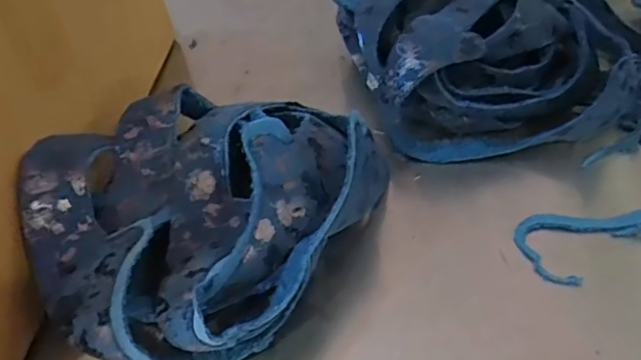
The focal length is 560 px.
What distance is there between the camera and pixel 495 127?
1.545ft

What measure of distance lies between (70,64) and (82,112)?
0.119 ft

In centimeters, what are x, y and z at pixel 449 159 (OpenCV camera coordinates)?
(10.8, -1.6, 45.3)

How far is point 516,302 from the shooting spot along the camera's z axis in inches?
13.28

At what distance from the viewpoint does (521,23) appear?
0.448 m

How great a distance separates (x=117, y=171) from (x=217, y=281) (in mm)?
141

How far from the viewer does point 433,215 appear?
428 mm

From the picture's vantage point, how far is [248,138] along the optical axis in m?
0.383

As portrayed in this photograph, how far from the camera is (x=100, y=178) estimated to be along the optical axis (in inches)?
16.34

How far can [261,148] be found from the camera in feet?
1.243

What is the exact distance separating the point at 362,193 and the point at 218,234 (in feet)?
0.337

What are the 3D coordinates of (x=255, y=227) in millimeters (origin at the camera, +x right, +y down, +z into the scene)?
(-39, 30, 353)

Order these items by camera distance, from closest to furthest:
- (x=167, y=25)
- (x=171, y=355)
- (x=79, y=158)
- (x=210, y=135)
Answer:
1. (x=171, y=355)
2. (x=79, y=158)
3. (x=210, y=135)
4. (x=167, y=25)

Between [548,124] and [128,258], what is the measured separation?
1.191ft

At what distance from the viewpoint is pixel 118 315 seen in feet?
1.046

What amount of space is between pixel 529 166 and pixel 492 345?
0.636 feet

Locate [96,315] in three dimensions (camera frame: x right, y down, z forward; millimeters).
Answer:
(-122, 75, 325)

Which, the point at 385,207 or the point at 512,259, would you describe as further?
the point at 385,207

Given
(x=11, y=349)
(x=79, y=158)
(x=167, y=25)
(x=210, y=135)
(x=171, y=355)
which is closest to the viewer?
(x=171, y=355)

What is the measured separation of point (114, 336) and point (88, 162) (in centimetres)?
13.5

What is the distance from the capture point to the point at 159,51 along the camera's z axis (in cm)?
64.6

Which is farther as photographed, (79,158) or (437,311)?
(79,158)
